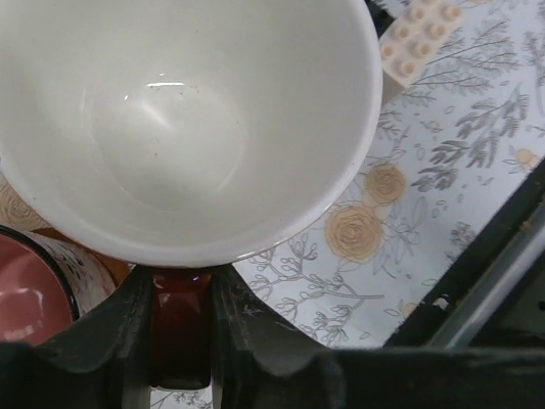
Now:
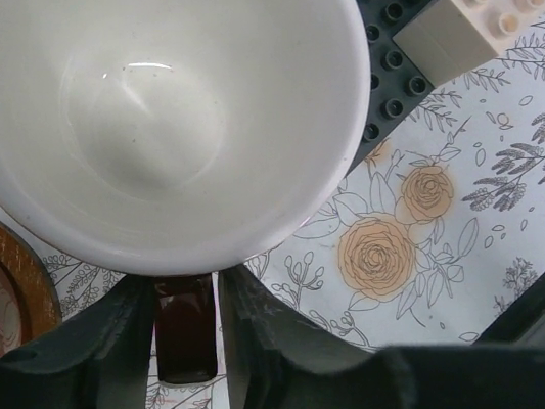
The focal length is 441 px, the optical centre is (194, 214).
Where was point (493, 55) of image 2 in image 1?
[403, 88]
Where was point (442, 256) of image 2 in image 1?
[401, 226]
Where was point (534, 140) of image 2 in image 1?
[459, 137]
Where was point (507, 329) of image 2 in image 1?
[464, 275]
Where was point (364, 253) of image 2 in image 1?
[344, 230]
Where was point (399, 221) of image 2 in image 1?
[366, 205]
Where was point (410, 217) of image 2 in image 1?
[374, 201]
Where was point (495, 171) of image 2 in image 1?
[433, 162]
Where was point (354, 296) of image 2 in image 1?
[340, 261]
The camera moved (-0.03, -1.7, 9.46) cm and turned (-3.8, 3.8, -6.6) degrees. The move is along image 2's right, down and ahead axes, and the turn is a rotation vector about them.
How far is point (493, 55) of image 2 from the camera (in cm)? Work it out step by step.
In image 1: (403, 88)
Lens distortion: small
Without the rotation = (403, 88) rotated by (3.8, -3.8, 6.6) degrees = (386, 83)
Parallax in x = 386 - 493 = -107 px
Pixels from centre = 386 - 194 = 192 px
Depth = (focal length * move right - pixels from centre * move ahead) / parallax = (441 * (-0.03) - 192 * 9.46) / (-107) = (-13.23 - 1816.32) / (-107) = -1829.55 / (-107) = 17.1 cm
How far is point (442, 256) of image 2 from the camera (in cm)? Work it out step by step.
In image 1: (401, 226)
Lens distortion: small
Without the rotation = (401, 226) rotated by (3.8, -3.8, 6.6) degrees = (365, 218)
Parallax in x = 365 - 442 = -77 px
Pixels from centre = 365 - 194 = 171 px
Depth = (focal length * move right - pixels from centre * move ahead) / parallax = (441 * (-0.03) - 171 * 9.46) / (-77) = (-13.23 - 1617.66) / (-77) = -1630.89 / (-77) = 21.2 cm
